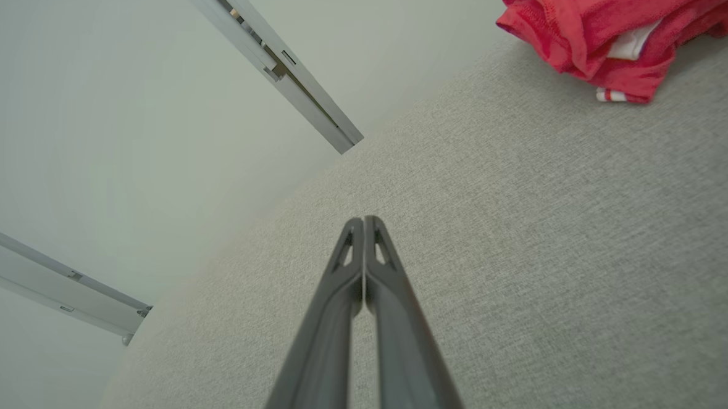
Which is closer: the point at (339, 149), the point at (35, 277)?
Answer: The point at (339, 149)
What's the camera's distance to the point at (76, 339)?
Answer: 100.9 cm
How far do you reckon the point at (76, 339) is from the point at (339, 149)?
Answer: 115.3 cm
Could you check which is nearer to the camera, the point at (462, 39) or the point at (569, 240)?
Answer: The point at (569, 240)
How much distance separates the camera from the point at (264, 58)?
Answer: 62.5 cm
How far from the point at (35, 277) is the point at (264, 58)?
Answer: 109.1 cm
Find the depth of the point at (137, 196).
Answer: 80.5 cm
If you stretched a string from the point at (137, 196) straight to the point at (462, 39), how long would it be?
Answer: 89.3 cm
